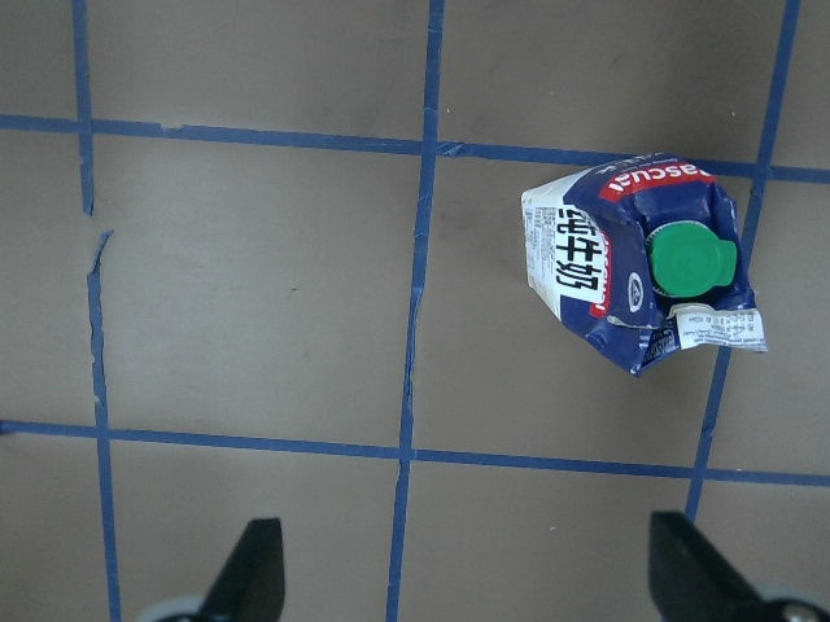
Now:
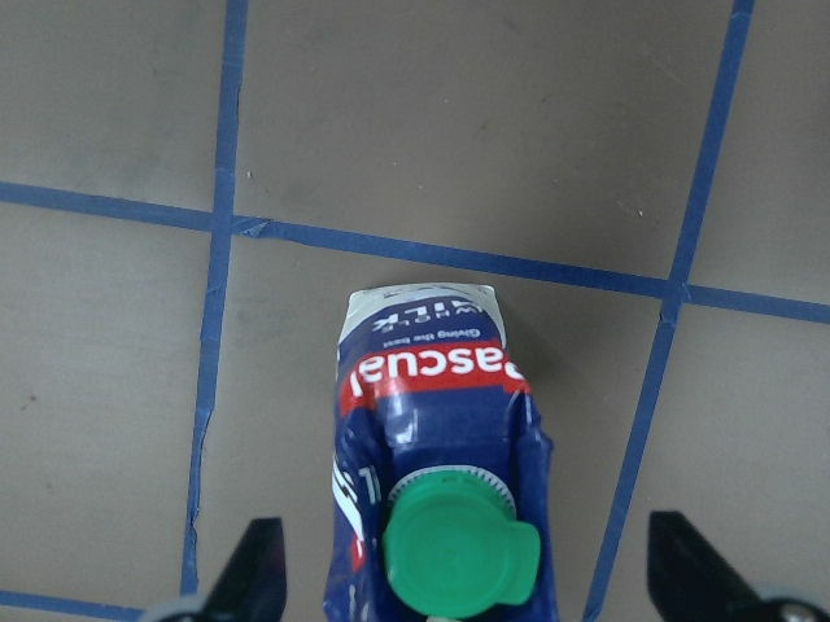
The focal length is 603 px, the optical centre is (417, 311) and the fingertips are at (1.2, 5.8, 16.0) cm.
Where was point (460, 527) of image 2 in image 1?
[693, 246]
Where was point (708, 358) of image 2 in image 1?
[788, 219]
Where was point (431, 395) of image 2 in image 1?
[661, 188]
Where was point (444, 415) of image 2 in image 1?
[671, 196]
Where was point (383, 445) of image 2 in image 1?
[640, 215]
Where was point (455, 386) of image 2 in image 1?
[674, 183]
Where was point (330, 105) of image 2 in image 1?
[504, 55]
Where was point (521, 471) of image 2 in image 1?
[718, 220]
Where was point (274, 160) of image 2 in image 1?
[465, 98]
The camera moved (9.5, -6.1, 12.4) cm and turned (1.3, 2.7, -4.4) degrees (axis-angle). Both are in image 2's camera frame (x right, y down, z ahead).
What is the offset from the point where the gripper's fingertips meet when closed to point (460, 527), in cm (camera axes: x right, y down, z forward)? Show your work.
In image 1: (693, 246)
Lens distortion: small
Without the rotation = (693, 246) rotated by (-1.3, -2.7, 4.4) degrees = (662, 281)
Shift in y = 281 - 527 = -246 px
Pixels from centre = 281 - 311 = -30 px
Depth = (focal length × move down - pixels from centre × move ahead) / shift = (603 × (-6.1) - (-30) × 12.4) / (-246) = (-3678.3 - (-372)) / (-246) = -3306.3 / (-246) = 13.4 cm
Right of the camera = (x - centre x) × depth / focal length = (460 - 417) × 13.4 / 603 = 1.0 cm
Down from the camera = (y - centre y) × depth / focal length = (527 - 311) × 13.4 / 603 = 4.8 cm
Offset = (right, down, depth) - fingertips = (1.0, 4.8, 13.4) - (1.2, 5.8, 16.0) = (-0.2, -1.0, -2.6) cm
Would the fingertips close on that exact spot? maybe
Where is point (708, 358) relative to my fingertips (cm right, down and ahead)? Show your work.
In image 1: (788, 219)
Lens distortion: small
Without the rotation = (788, 219) rotated by (-1.3, -2.7, 4.4) degrees = (754, 262)
Shift in y = 262 - 358 = -96 px
Pixels from centre = 262 - 311 = -49 px
Depth = (focal length × move down - pixels from centre × move ahead) / shift = (603 × (-6.1) - (-49) × 12.4) / (-96) = (-3678.3 - (-607.6)) / (-96) = -3070.7 / (-96) = 32.0 cm
Right of the camera = (x - centre x) × depth / focal length = (708 - 417) × 32.0 / 603 = 15.4 cm
Down from the camera = (y - centre y) × depth / focal length = (358 - 311) × 32.0 / 603 = 2.5 cm
Offset = (right, down, depth) - fingertips = (15.4, 2.5, 32.0) - (1.2, 5.8, 16.0) = (14.2, -3.3, 16.0) cm
Would the fingertips close on that exact spot? no
